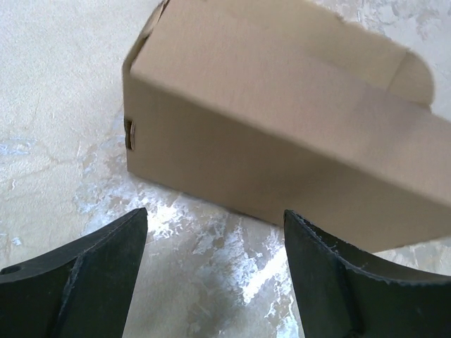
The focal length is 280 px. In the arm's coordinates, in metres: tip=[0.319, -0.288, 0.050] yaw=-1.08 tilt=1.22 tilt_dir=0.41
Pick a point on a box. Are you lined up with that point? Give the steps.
Box: pixel (242, 122)
Where the gripper would land if it went straight down: (203, 228)
Error right in the picture ~ 0.000 m
Error up in the picture ~ 0.026 m
Picture right, in the arm's axes = (cos(yaw), sin(yaw)) = (cos(-1.08), sin(-1.08)) = (0.471, -0.882)
Picture up, in the arm's axes = (-sin(yaw), cos(yaw)) = (0.882, 0.471)
Move = error right * picture right + error up * picture up = 0.000 * (0.471, -0.882) + 0.026 * (0.882, 0.471) = (0.023, 0.012) m
Goal = tip + move = (0.319, -0.288) + (0.023, 0.012) = (0.342, -0.276) m
Distance to move = sqrt(0.023**2 + 0.012**2) = 0.026 m
Lined up (within 0.02 m)? 0.026 >= 0.02, so no
